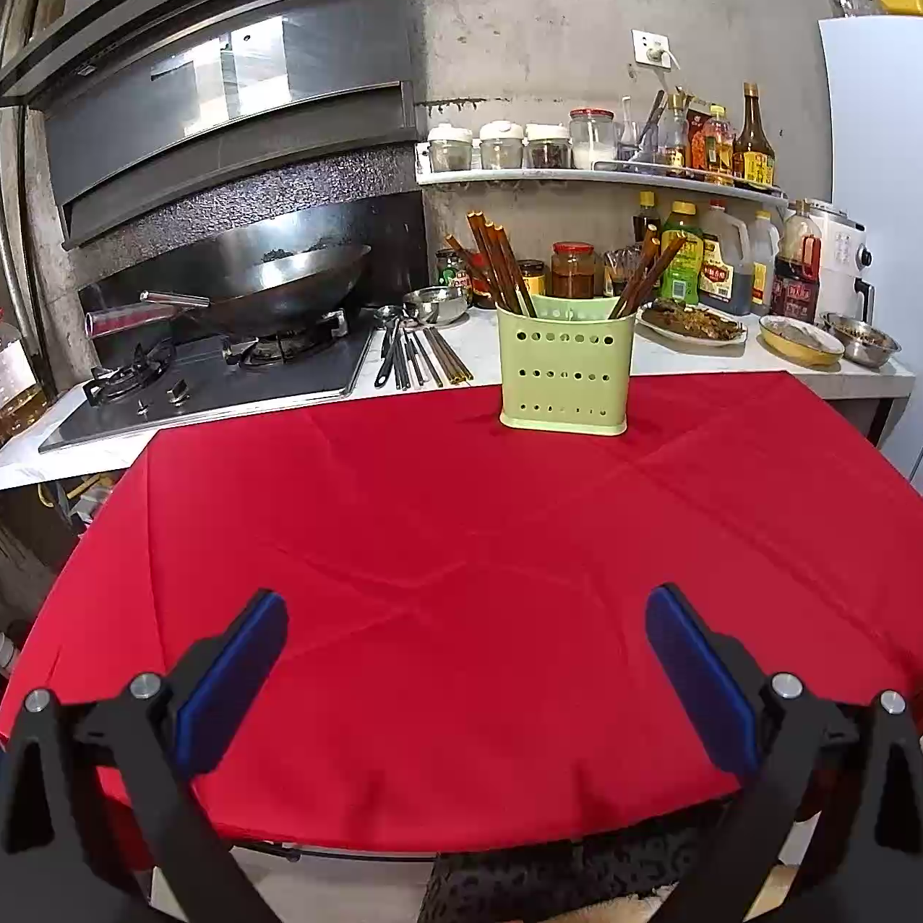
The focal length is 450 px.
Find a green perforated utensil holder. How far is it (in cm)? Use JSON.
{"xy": [564, 369], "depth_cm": 43.7}
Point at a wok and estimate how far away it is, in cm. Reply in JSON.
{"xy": [291, 291], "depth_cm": 58.7}
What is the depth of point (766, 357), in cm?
63.7
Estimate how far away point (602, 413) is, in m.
0.460
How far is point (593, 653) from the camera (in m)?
0.267
